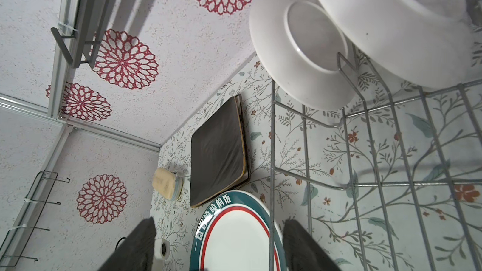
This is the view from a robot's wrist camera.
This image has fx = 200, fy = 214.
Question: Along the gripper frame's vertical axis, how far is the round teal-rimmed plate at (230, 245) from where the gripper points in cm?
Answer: Down 23.0cm

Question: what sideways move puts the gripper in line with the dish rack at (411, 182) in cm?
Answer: Right 18.5cm

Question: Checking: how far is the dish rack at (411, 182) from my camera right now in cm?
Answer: 19.1cm

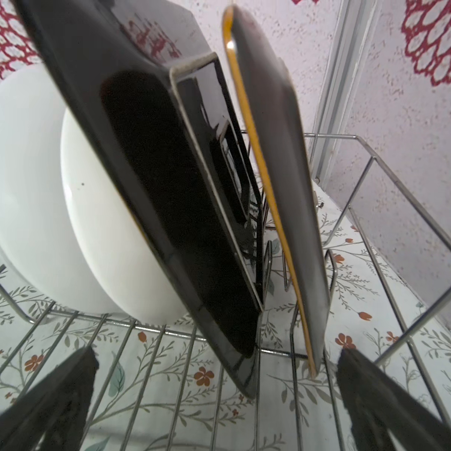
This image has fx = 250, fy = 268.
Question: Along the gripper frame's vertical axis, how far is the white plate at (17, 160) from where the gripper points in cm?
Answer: Up 5.0cm

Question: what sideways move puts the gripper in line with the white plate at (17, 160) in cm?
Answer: Left 11.8cm

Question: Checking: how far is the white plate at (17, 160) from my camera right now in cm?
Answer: 14.9cm

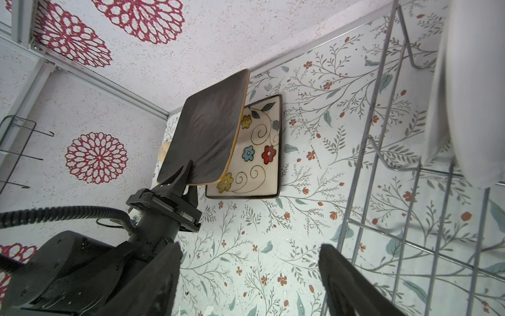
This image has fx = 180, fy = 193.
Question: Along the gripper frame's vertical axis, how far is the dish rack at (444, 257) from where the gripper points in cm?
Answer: Down 7.9cm

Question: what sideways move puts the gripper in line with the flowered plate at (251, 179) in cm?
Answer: Right 0.5cm

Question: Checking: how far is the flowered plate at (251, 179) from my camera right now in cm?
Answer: 37.6cm

